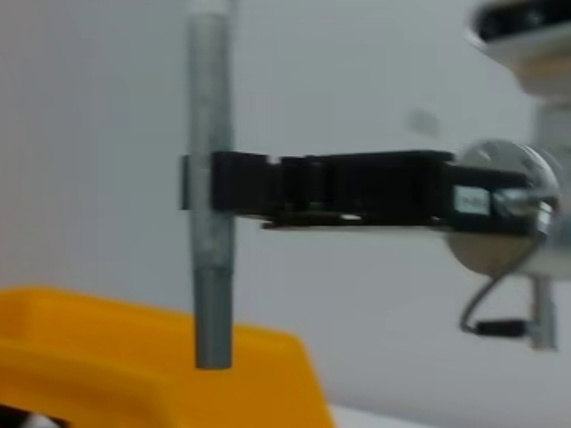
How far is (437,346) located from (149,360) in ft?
1.289

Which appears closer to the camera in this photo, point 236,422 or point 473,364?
point 236,422

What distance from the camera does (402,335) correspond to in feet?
2.906

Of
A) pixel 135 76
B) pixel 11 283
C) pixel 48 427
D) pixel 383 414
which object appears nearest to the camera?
pixel 48 427

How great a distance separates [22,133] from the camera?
671mm

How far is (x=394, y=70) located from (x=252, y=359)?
432 millimetres

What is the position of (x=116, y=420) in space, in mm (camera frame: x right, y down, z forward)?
(-70, 86, 405)

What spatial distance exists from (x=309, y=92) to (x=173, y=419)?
1.827 ft

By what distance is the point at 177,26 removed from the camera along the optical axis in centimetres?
84.0

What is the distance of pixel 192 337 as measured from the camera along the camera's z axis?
1.763ft

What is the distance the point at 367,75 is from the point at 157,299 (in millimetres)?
281

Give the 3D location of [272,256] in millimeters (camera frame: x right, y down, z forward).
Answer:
(-12, 41, 926)

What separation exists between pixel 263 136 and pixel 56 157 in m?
0.265

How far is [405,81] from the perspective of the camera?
876 millimetres

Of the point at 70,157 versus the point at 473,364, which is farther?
the point at 473,364

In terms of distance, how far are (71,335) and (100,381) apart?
0.170 meters

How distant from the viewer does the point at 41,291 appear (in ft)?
1.910

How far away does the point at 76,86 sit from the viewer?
0.719 metres

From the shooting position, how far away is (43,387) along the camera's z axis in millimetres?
421

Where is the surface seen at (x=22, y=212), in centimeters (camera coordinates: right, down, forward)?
(-18.5, -0.1, 68.0)

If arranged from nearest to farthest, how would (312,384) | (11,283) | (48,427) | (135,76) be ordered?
(48,427)
(312,384)
(11,283)
(135,76)

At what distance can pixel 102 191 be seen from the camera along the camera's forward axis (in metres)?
0.765

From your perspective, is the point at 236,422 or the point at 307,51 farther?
the point at 307,51
